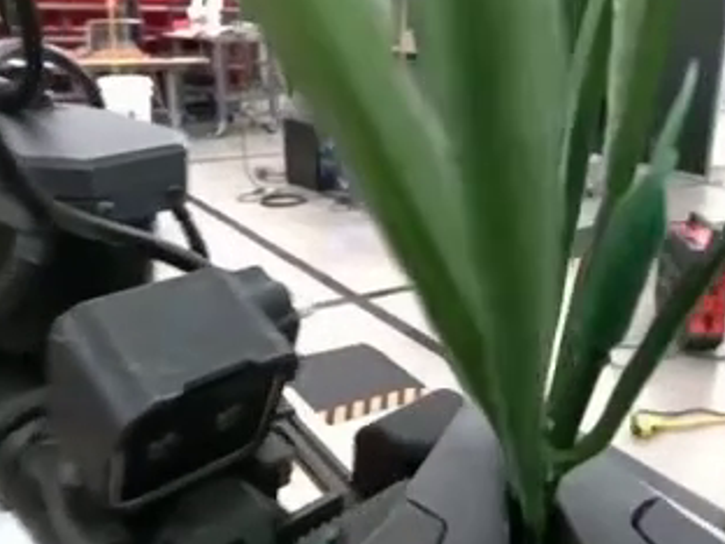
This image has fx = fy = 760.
From the lens, point [66, 540] is about 204 mm away.
The vector from point [431, 359] to point [335, 408] has a length of 537 mm.
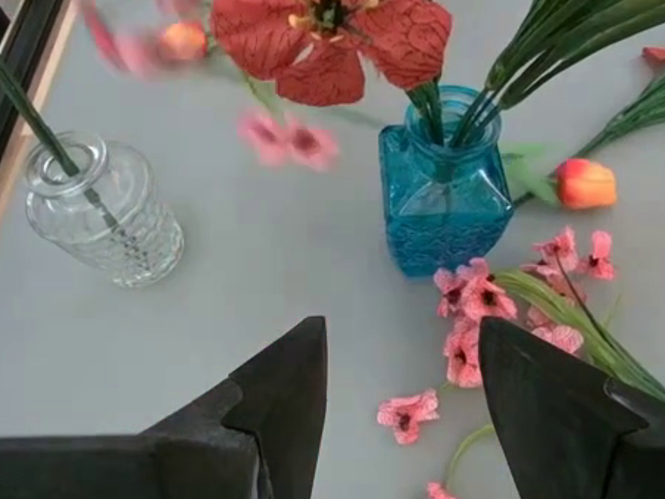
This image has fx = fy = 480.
From the lens, point [464, 16] is about 453 mm away.
The vector from point [539, 234] to point [84, 284] has a length of 325 mm.
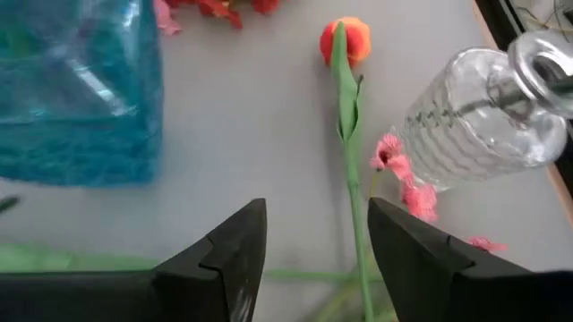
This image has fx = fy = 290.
From the lens, point [339, 280] is about 164 mm away.
The vector from point [364, 213] to point [195, 97] has a length of 132 mm.
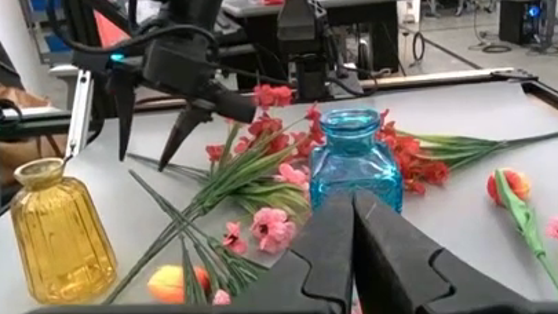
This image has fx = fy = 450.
From the lens, point [161, 77] is about 401 mm away.
The vector from point [123, 232] to point [168, 11] has a length of 221 mm.
